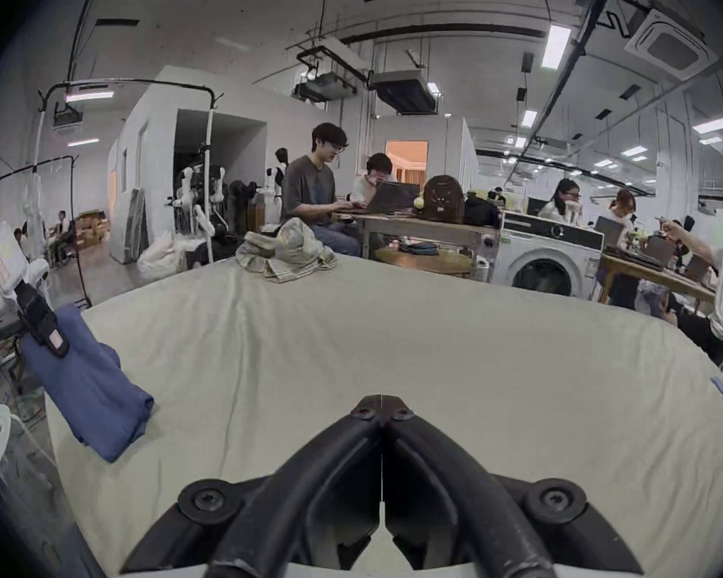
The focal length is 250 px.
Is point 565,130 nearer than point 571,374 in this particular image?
No

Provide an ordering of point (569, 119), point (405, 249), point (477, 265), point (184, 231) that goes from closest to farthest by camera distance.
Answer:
1. point (477, 265)
2. point (405, 249)
3. point (184, 231)
4. point (569, 119)

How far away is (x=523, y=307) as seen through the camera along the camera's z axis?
645 mm

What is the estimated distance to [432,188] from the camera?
1.241 meters

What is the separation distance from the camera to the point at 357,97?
4.926 m

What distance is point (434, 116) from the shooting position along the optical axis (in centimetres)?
491.1

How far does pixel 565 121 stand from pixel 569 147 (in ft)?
2.750

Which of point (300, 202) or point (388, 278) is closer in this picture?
point (388, 278)

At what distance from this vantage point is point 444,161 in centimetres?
518.5

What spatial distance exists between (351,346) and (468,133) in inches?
265.52

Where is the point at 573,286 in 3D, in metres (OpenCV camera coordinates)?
(1.111, -0.012, 0.999)

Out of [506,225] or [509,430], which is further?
[506,225]

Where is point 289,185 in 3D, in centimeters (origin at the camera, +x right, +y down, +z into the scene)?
(-47.2, -66.4, 149.1)

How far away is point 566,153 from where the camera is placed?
4823 mm

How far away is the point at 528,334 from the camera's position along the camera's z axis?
489 millimetres

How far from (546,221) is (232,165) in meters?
5.625

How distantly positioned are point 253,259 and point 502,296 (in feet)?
2.817

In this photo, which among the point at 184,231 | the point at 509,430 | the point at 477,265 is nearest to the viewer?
the point at 509,430

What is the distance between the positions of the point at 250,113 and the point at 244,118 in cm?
14.8

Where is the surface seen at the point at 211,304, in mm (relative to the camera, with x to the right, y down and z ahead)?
(-378, 39, 557)

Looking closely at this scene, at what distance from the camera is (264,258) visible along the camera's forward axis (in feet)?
2.769

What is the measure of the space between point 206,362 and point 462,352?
459 mm

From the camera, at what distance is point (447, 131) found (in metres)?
4.922
